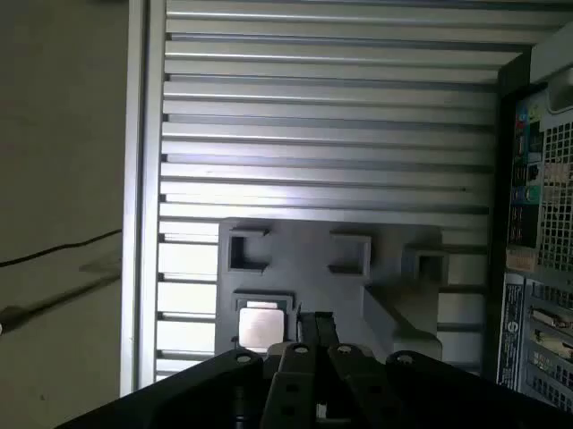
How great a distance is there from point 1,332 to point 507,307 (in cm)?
58.3

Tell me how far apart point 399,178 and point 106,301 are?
45.64 inches

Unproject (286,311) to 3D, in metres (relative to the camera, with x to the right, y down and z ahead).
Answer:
(0.000, 0.088, 0.336)

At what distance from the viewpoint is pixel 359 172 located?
1.140 feet

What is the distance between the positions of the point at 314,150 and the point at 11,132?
1.303 m

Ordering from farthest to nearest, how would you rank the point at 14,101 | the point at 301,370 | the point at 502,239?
the point at 14,101 → the point at 502,239 → the point at 301,370

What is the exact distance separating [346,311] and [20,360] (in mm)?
1367

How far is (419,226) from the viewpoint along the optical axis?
13.61 inches

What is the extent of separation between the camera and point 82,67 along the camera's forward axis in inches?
46.29

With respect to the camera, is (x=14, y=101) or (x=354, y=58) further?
(x=14, y=101)

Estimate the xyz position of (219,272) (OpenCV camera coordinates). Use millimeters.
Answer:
(-66, 52, 346)

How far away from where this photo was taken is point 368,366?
0.103 meters

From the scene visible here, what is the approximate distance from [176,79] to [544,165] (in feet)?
1.116

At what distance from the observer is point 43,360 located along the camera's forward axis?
1208 mm

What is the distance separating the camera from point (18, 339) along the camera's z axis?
1206 mm

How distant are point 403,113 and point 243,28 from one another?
0.178 metres

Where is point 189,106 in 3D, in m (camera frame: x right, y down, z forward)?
(-0.097, -0.111, 0.349)

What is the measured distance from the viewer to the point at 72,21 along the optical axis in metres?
1.171

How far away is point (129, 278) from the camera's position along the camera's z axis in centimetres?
35.3

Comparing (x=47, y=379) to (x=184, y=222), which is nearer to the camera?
(x=184, y=222)

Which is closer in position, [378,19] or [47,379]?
[378,19]

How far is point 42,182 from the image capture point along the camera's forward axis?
1194 mm

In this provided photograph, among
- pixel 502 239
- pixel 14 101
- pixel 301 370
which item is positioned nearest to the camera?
pixel 301 370
